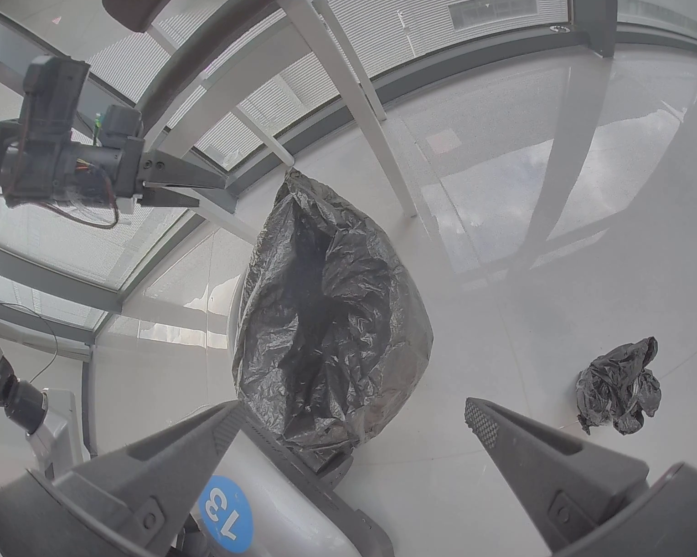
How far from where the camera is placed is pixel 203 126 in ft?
0.822

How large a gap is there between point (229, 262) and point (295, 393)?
0.674 meters

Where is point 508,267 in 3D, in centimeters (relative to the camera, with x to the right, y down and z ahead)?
(26.5, -2.0, 34.5)

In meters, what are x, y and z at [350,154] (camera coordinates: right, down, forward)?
(0.005, -0.345, 0.613)

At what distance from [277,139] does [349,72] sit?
63.3cm

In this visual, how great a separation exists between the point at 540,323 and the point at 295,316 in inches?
14.09

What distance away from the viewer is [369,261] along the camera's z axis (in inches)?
7.69

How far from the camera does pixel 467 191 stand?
0.419 meters

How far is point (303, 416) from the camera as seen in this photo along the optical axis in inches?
6.94

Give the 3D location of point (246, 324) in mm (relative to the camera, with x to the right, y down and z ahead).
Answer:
(-92, 40, 200)

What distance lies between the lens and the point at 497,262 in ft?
1.168

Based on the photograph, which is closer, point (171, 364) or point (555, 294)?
point (555, 294)

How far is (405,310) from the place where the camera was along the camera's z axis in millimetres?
170

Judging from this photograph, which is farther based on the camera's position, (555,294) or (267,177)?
(267,177)

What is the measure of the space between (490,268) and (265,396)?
377 millimetres

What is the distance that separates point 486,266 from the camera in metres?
0.364

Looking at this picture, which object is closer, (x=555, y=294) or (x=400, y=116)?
(x=555, y=294)

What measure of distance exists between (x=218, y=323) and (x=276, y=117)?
2.270ft

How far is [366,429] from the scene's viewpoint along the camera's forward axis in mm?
159

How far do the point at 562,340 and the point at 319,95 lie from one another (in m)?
0.878

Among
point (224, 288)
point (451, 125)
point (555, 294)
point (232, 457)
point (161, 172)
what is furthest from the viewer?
point (224, 288)

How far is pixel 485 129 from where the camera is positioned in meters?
0.439

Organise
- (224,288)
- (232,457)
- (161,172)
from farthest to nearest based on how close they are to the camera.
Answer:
(224,288), (232,457), (161,172)
